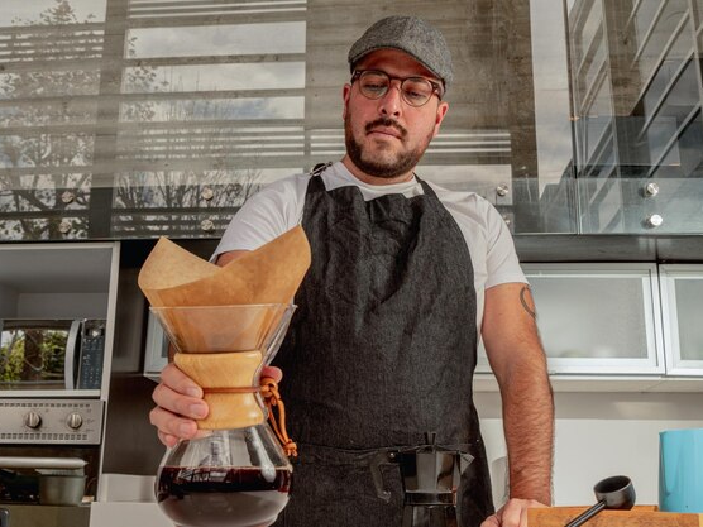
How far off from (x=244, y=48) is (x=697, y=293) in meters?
1.69

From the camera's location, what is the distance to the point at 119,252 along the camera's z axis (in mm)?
2697

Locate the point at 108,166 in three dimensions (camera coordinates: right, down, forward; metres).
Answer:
(-0.80, -0.32, 2.75)

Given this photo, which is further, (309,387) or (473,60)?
(473,60)

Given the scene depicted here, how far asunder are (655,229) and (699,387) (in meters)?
0.69

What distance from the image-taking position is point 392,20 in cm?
143

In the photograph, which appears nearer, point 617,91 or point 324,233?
point 324,233

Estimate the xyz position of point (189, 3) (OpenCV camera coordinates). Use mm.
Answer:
(-554, -889, 2848)

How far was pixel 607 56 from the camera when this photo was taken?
269 centimetres

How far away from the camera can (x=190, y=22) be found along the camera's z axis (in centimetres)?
283

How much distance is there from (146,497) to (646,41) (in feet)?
7.13

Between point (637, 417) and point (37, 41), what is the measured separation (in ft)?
8.12

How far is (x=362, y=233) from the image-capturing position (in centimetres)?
138

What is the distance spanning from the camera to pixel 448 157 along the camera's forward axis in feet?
8.85

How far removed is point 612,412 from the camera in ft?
9.85

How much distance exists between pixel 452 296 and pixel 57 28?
6.78 feet

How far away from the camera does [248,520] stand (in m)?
0.57

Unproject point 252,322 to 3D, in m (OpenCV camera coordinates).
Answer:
(-0.07, 0.04, 0.57)

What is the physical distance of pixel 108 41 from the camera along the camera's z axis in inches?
112

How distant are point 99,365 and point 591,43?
74.3 inches
